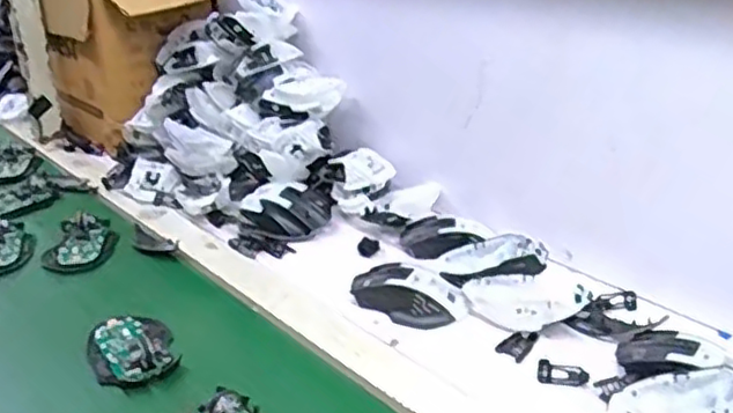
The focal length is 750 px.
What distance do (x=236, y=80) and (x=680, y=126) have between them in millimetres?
564

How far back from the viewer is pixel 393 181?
933mm

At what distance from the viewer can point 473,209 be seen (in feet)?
2.921

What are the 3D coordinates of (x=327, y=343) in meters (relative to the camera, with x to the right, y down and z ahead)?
(-0.036, 0.125, 0.680)

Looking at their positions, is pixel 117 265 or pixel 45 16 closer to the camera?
pixel 117 265

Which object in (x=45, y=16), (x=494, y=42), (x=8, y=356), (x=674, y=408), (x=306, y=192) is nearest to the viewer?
(x=674, y=408)

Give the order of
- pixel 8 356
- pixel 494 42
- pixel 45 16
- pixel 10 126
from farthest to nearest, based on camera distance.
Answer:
pixel 10 126 → pixel 45 16 → pixel 494 42 → pixel 8 356

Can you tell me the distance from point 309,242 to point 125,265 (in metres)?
0.208

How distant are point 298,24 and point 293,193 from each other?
0.949ft

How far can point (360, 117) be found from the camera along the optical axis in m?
1.026

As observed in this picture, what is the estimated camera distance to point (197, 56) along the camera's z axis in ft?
3.436

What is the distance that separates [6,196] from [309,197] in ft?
1.384

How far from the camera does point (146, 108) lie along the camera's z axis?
108.2cm

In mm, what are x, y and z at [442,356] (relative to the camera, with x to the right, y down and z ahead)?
(67, 134, 663)

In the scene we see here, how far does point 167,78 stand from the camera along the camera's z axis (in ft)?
3.506

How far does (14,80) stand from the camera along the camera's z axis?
1.472 m

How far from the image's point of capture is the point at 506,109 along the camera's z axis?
32.38 inches

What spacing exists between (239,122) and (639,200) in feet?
1.737

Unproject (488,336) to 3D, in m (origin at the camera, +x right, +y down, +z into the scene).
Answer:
(0.113, 0.120, 0.689)

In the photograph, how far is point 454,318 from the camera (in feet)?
2.339

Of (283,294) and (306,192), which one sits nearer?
(283,294)

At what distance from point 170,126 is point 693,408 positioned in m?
0.722

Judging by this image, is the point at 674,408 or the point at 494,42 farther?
the point at 494,42
